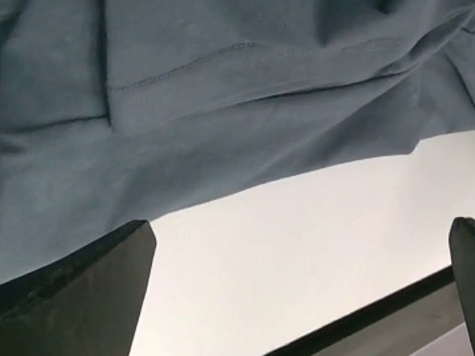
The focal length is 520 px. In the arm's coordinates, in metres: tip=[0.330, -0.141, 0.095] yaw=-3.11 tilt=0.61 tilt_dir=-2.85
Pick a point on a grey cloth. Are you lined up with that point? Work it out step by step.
Grey cloth: at (125, 35)
Where the gripper would land if it went straight down: (187, 102)
Gap right in the image ≈ -0.018 m
Gap up in the image ≈ 0.036 m
Image right, in the arm's axes = (cos(yaw), sin(yaw)) = (cos(-3.11), sin(-3.11)) = (-1.000, -0.032)
Image up, in the arm's axes = (-sin(yaw), cos(yaw)) = (0.032, -1.000)
Move = gap right × image right + gap up × image up = -0.018 × (-1.000, -0.032) + 0.036 × (0.032, -1.000) = (0.019, -0.035) m
Target = tip + move = (0.330, -0.141) + (0.019, -0.035) = (0.349, -0.176) m
Distance to move = √(0.019² + (-0.035)²) = 0.040 m
Lined up (within 0.02 m)? 0.040 ≥ 0.02, so no
